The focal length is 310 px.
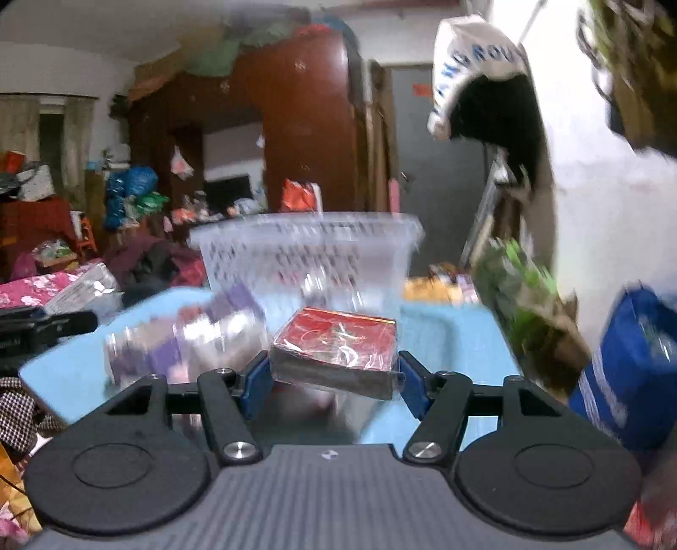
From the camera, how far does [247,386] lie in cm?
9.6

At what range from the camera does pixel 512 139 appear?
40.38 inches

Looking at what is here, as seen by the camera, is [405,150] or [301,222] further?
[405,150]

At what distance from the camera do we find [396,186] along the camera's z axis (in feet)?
8.72

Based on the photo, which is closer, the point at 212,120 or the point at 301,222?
the point at 301,222

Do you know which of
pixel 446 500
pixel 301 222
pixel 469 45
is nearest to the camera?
pixel 446 500

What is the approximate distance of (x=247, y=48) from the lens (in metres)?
2.30

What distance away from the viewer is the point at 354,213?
8.210ft

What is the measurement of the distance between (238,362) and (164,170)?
11.425 ft

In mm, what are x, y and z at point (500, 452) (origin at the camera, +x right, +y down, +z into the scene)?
(33, 34, 51)

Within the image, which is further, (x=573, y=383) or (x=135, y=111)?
(x=135, y=111)

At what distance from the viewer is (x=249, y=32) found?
227.3cm

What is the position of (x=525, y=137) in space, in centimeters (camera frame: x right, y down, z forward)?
(76.6, -58.7, 100.5)

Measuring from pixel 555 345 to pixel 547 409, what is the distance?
0.77 meters

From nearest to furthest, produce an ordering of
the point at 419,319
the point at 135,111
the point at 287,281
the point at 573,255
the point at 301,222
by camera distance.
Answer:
the point at 287,281
the point at 419,319
the point at 301,222
the point at 573,255
the point at 135,111

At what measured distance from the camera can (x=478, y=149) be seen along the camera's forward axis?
236.0 centimetres

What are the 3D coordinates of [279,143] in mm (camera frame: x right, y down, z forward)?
(-482, -1203, 2504)

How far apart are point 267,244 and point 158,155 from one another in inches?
137.32

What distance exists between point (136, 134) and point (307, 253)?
3922 mm

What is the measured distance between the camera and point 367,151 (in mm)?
2620

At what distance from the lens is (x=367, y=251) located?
308mm

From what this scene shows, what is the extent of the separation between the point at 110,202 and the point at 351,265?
141.45 inches

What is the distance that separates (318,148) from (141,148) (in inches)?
89.24
